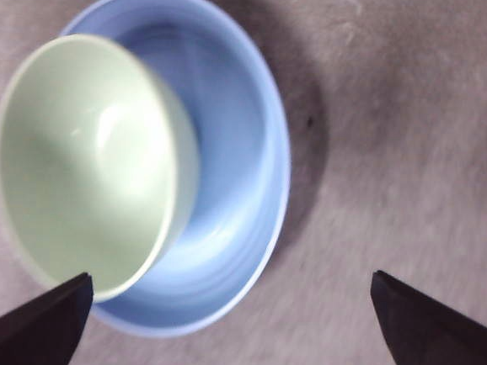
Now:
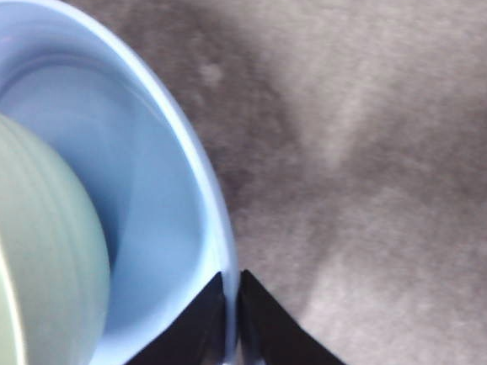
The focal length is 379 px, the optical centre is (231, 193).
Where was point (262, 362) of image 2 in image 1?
on the gripper
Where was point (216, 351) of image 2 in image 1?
on the gripper
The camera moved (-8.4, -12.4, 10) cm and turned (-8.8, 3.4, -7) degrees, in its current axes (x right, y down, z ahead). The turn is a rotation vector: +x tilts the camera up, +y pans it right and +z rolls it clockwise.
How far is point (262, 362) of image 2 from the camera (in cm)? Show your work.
Same point in image 1: it moves with the camera, so can't triangulate
Depth ≈ 8.0 cm
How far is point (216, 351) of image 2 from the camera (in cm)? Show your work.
Same point in image 1: it moves with the camera, so can't triangulate
Depth ≈ 9.5 cm
